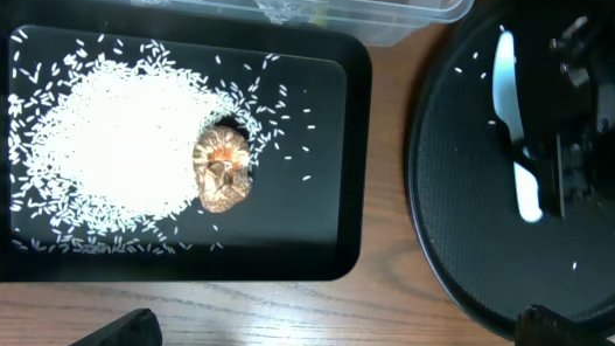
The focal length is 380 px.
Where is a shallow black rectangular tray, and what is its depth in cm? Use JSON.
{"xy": [291, 232], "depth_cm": 32.3}
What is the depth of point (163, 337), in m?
0.31
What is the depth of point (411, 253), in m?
0.35
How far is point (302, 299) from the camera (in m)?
0.33
